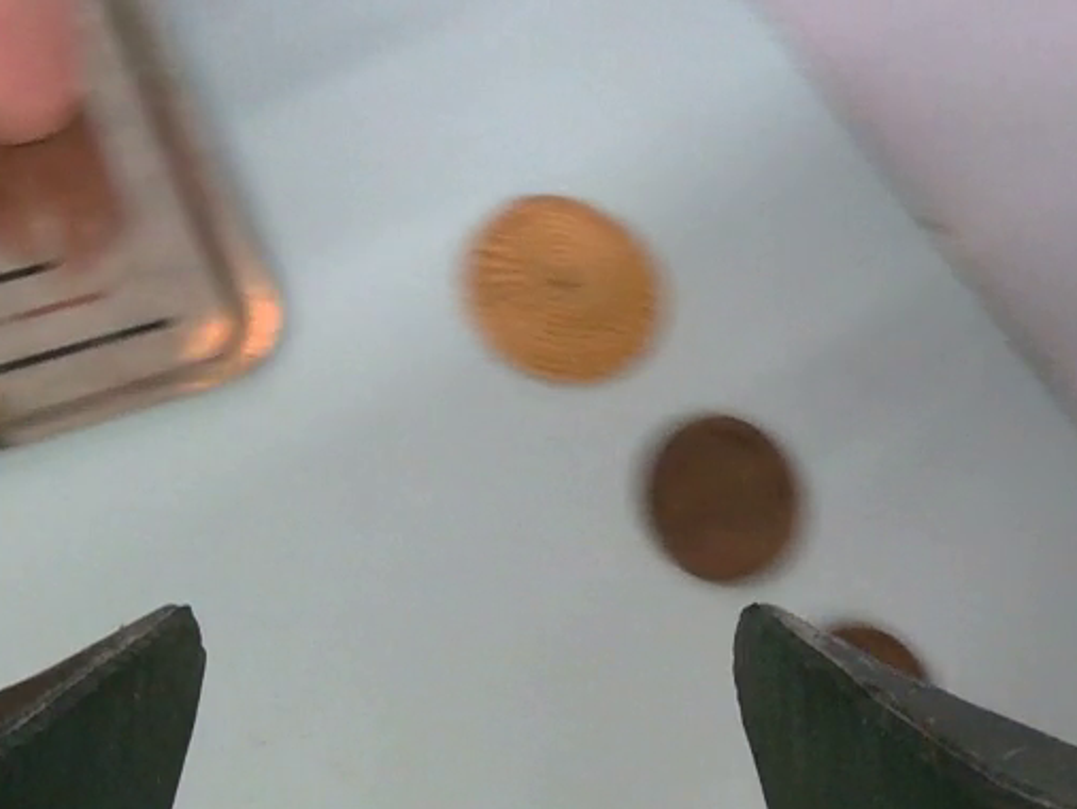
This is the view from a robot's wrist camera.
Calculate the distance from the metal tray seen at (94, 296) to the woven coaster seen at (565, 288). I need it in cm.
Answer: 23.4cm
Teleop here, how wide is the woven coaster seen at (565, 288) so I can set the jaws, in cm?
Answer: 10.6cm
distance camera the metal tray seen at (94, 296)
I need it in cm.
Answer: 43.3cm
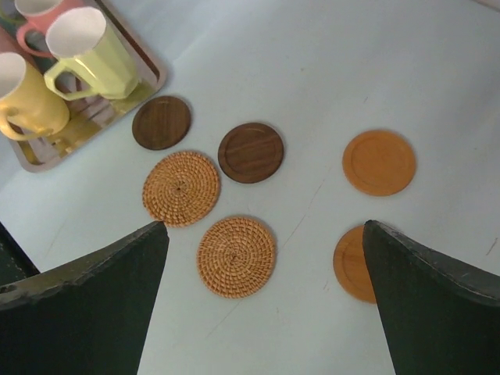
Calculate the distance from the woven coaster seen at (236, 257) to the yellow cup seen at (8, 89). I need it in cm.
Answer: 38.5cm
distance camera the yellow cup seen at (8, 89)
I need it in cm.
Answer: 45.2cm
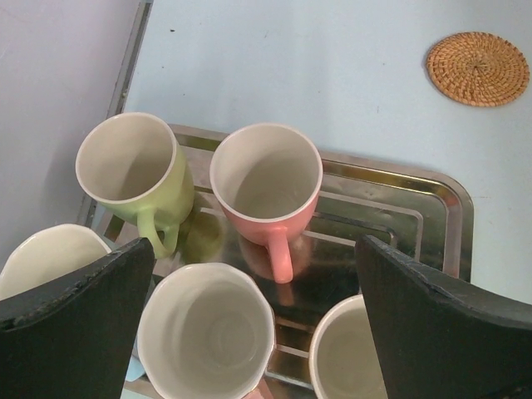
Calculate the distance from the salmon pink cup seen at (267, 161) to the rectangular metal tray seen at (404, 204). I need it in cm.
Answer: 14.4cm
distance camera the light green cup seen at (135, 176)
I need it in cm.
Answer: 33.6cm
